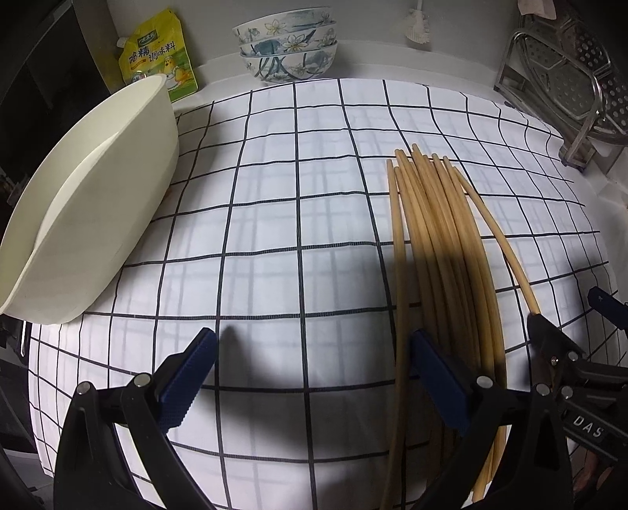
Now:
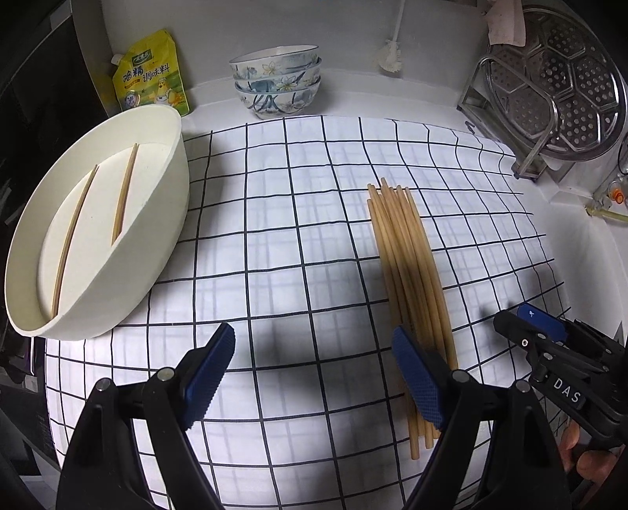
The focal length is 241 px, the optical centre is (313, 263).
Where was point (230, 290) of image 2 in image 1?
[201, 278]
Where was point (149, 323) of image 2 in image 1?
[114, 312]
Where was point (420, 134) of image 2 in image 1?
[457, 102]
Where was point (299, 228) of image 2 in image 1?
[300, 199]
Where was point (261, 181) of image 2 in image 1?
[261, 147]
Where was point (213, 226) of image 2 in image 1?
[195, 200]
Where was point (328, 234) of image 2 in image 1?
[339, 207]
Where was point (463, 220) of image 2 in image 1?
[516, 203]
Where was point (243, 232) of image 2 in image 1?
[229, 205]
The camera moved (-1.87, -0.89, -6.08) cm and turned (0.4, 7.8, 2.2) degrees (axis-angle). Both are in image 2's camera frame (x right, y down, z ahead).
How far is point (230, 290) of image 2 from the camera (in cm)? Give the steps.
Same point in image 1: (201, 278)
Lens distortion: too large to triangulate
Estimated depth ≈ 18.7 cm
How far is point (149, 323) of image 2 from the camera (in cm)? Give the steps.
Same point in image 1: (114, 312)
Lens distortion: too large to triangulate
Estimated depth ≈ 16.8 cm
